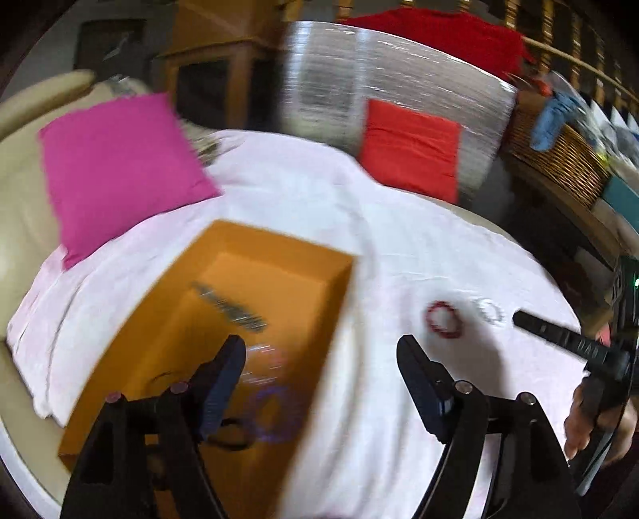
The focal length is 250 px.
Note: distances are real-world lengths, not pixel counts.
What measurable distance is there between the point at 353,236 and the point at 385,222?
0.11 meters

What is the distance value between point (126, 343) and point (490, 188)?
1.34 meters

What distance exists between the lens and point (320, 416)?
20.4 cm

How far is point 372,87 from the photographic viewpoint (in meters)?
0.77

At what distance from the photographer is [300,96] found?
847 mm

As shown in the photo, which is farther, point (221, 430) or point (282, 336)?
point (282, 336)

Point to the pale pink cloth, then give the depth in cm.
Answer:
(399,248), 42.4 cm

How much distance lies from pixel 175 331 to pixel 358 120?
40.02 inches

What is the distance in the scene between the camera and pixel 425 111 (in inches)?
30.85

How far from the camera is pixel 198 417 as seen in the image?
0.06 meters

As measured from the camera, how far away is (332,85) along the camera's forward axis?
0.79 metres

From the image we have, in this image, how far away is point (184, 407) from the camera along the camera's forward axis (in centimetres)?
6.2

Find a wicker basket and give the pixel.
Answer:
(559, 160)

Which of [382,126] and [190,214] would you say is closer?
[190,214]

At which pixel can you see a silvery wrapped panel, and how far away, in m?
(328, 80), 0.781 m

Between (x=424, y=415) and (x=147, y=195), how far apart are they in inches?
20.68

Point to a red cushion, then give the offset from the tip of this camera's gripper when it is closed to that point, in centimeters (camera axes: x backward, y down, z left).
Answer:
[411, 148], offset (-64.0, -49.7, -34.3)

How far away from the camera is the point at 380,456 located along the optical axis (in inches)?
7.04

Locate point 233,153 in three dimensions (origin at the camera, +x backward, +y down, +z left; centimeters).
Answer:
(-58.0, -32.7, 23.2)

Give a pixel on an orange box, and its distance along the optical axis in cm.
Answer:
(276,244), 30.7 cm

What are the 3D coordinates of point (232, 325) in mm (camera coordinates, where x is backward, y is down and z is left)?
(-259, 58, 97)

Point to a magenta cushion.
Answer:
(116,168)

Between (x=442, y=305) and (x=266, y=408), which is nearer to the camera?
(x=266, y=408)
